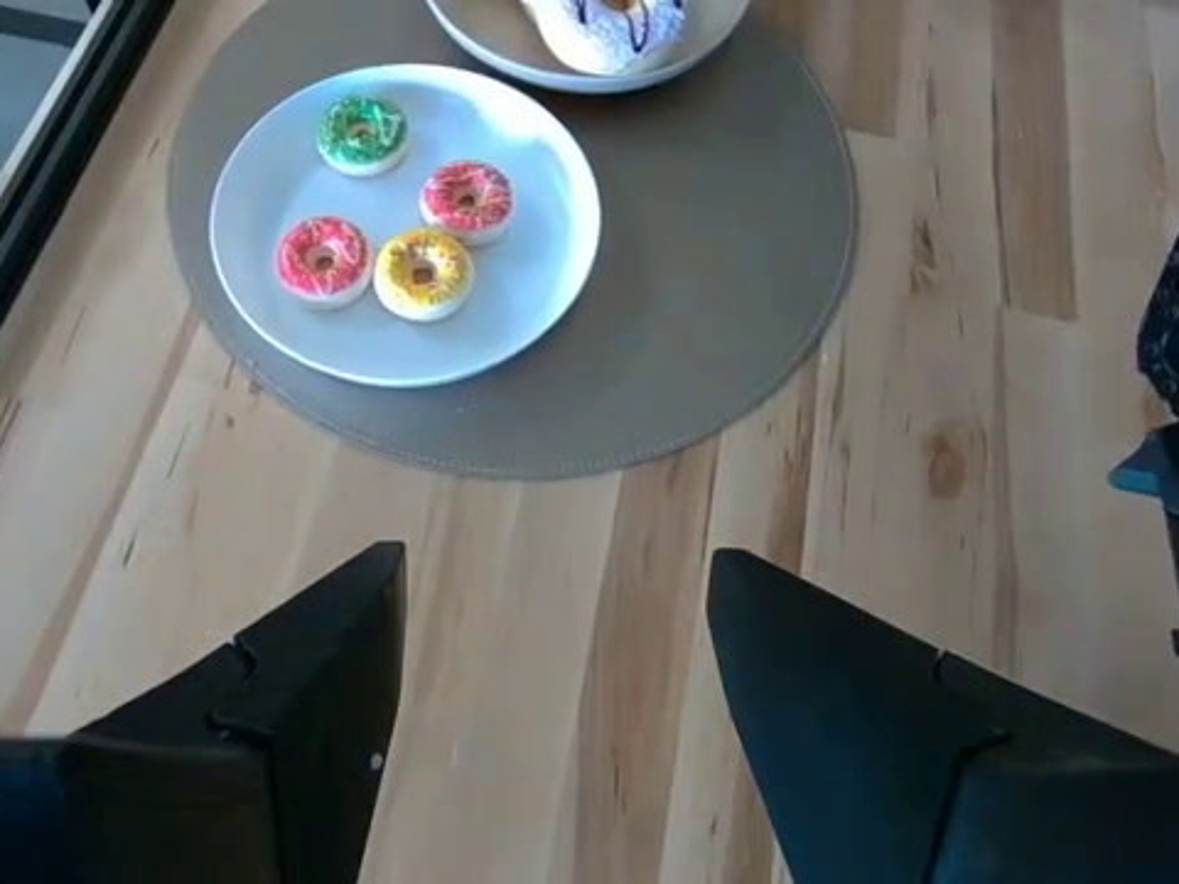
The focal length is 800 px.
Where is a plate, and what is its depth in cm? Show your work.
Pixel: (477, 121)
Endpoints: (212, 225), (598, 225)
Size in pixels = 598 - 212 = 386 px
True size ≈ 20.1 cm
Distance = focal length · true size / size in pixels = 800 · 20.1 / 386 = 41.7 cm
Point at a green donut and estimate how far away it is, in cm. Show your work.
Pixel: (362, 133)
Endpoints: (320, 130), (406, 130)
Size in pixels = 406 - 320 = 86 px
True size ≈ 4.7 cm
Distance = focal length · true size / size in pixels = 800 · 4.7 / 86 = 43.7 cm
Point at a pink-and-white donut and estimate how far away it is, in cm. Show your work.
Pixel: (465, 195)
Endpoints: (431, 178), (510, 223)
Size in pixels = √((510 - 431)² + (223 - 178)²) = 91 px
True size ≈ 4.8 cm
Distance = focal length · true size / size in pixels = 800 · 4.8 / 91 = 42.2 cm
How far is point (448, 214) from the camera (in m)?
0.418
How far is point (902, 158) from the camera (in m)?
0.470
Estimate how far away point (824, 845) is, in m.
0.079
